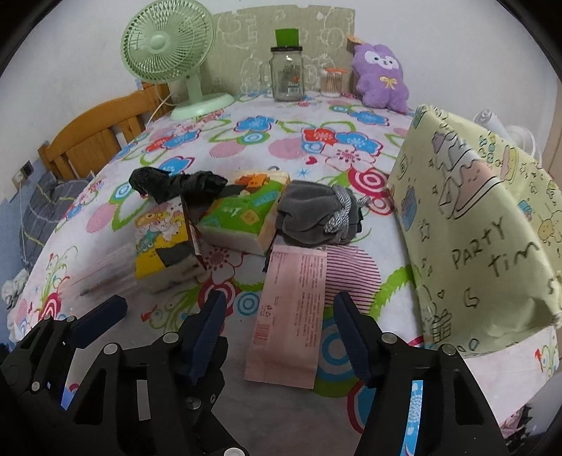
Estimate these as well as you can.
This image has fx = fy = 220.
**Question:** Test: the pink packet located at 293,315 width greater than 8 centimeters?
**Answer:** no

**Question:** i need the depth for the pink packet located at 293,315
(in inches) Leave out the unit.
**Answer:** 4.6

